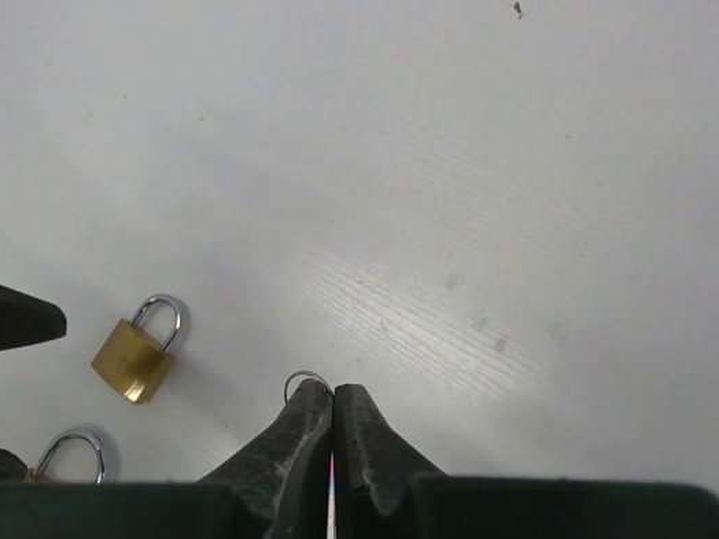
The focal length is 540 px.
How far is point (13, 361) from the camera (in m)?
0.404
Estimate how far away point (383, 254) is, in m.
0.338
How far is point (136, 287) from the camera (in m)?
0.384
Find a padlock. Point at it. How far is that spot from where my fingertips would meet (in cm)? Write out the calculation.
Where the fingertips would meet: at (333, 392), depth ≈ 14.9 cm
Padlock: at (133, 362), depth ≈ 35.8 cm
Ahead = object depth - fingertip depth = 35.8 - 14.9 = 20.9 cm
Right of the fingertips ≈ -13.6 cm
Down from the fingertips ≈ 0.7 cm
Straight-line distance = √(ahead² + right² + down²) = √(20.9² + (-13.6)² + 0.7²) = 24.9 cm
